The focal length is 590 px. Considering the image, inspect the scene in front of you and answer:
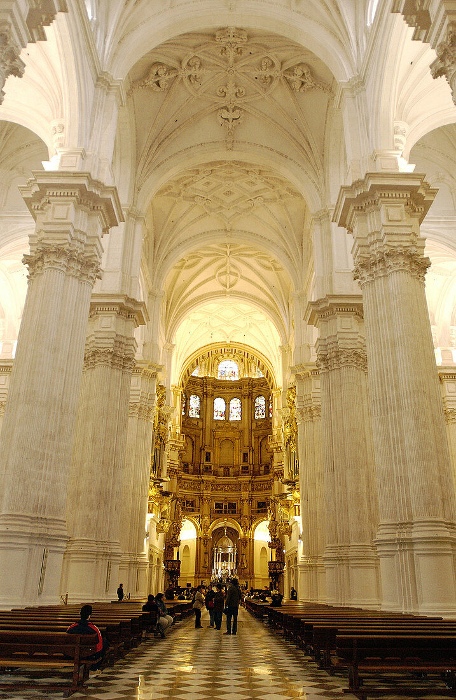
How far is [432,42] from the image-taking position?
783 cm

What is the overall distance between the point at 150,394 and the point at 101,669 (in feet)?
56.5

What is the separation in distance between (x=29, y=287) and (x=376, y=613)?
8983mm

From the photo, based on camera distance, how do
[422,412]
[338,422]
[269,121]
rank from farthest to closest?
[269,121] > [338,422] > [422,412]

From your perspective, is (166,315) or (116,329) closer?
(116,329)

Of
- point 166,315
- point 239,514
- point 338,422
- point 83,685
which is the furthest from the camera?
point 239,514

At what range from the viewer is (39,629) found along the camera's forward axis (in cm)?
616

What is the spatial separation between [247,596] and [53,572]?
105 feet

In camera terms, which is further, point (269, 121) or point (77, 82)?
point (269, 121)

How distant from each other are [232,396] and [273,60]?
32.1m

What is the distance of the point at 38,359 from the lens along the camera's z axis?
36.6 feet

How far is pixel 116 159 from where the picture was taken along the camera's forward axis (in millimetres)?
20203

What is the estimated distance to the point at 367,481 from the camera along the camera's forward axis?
1546 centimetres

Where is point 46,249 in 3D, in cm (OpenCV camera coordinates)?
(-368, -203, 1202)

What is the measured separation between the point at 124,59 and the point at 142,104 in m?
5.23

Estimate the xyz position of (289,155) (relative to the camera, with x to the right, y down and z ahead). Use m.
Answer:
(2.17, -6.91, 21.06)

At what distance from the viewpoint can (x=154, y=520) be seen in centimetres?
2852

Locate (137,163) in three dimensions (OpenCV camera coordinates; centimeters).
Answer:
(-317, -649, 2066)

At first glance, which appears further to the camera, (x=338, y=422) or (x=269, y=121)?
(x=269, y=121)

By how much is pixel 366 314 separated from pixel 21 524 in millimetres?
7667

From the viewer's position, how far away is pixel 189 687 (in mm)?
6426

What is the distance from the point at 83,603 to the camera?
13.0 meters

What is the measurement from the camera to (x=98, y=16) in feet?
48.7
